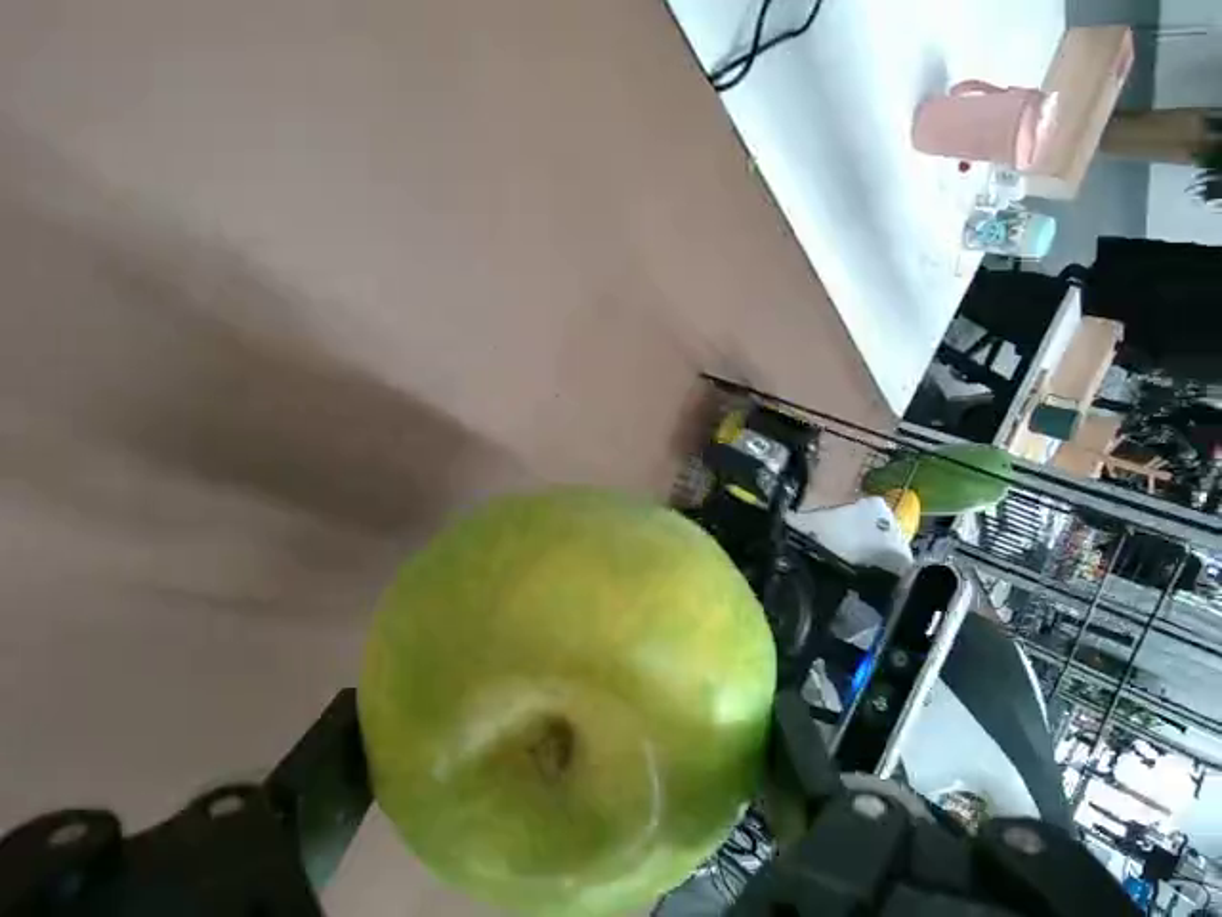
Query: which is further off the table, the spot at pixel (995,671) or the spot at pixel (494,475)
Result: It's the spot at pixel (995,671).
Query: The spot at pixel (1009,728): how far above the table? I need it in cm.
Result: It's 42.7cm up.
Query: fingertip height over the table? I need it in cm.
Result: The tips are 37.2cm up.
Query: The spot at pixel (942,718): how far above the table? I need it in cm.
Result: It's 40.7cm up.
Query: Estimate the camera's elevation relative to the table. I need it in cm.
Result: The camera is at 45.8cm.
